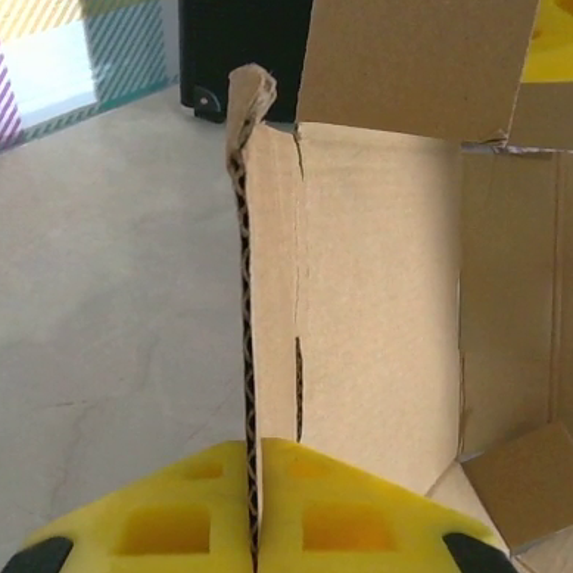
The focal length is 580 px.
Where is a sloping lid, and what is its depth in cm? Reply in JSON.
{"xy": [420, 19], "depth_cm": 13.0}
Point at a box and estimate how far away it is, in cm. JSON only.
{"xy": [452, 273], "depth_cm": 26.5}
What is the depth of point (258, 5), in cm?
47.1
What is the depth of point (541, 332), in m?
0.278
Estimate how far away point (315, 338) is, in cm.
15.9
